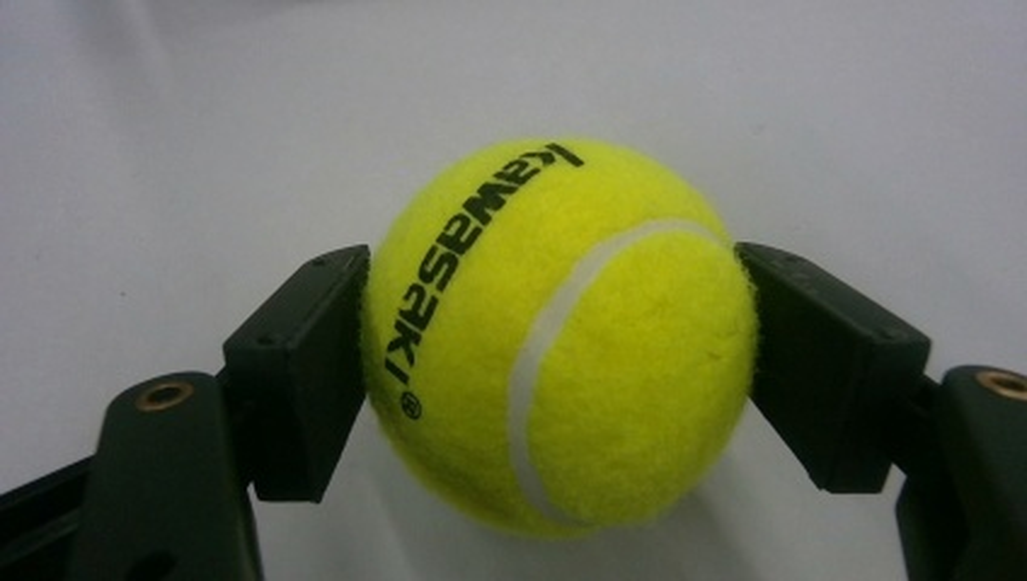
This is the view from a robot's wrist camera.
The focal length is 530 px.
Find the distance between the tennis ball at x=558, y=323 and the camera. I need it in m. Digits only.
0.068

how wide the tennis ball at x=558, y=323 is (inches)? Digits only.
2.4

